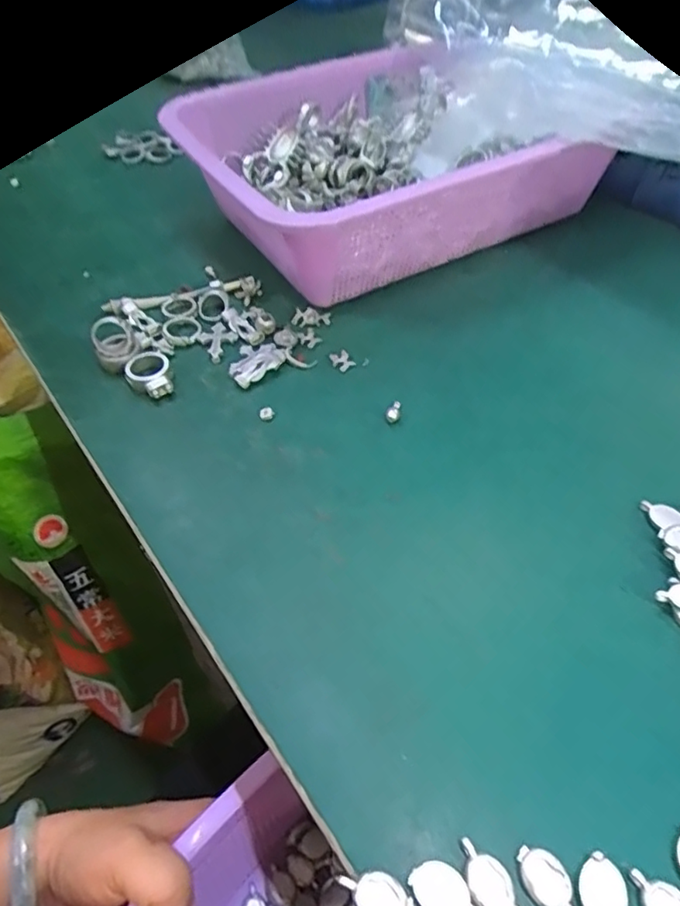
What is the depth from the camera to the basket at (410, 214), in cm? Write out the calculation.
Opposite edges: (157, 117), (612, 157)
Physical size across the view ≈ 34.4 cm
Apparent size = sqrt((612 - 157)^2 + (157 - 117)^2) = 457 px
Focal length ≈ 590 px
Depth = focal length * physical size / apparent size = 590 * 34.4 / 457 = 44.4 cm
